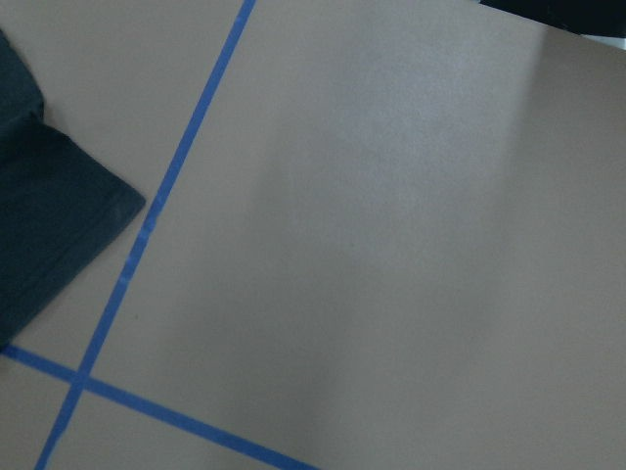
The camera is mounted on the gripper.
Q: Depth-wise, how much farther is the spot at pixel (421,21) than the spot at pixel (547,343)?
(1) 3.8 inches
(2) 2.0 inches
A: 2
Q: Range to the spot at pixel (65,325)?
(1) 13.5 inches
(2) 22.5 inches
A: 1
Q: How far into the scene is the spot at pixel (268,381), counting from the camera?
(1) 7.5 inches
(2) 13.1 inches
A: 2
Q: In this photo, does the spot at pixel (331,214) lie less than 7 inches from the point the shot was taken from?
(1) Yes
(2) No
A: 2
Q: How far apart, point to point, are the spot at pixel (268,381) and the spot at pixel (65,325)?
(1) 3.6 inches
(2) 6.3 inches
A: 2
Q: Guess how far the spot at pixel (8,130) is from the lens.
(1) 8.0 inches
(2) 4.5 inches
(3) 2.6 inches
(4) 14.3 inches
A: 4
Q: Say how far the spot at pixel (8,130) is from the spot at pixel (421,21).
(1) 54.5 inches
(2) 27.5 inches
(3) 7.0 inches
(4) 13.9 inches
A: 4
